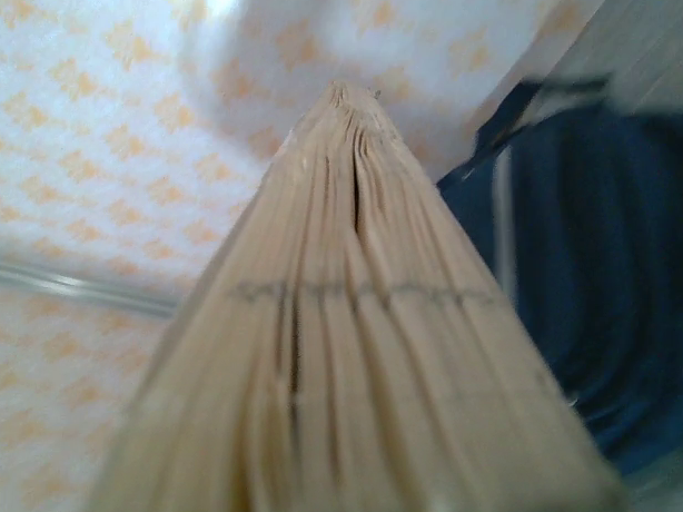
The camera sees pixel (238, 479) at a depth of 61 millimetres.
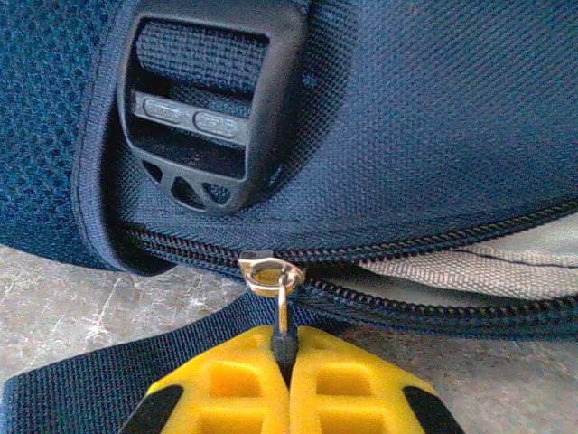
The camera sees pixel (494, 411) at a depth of 86 millimetres.
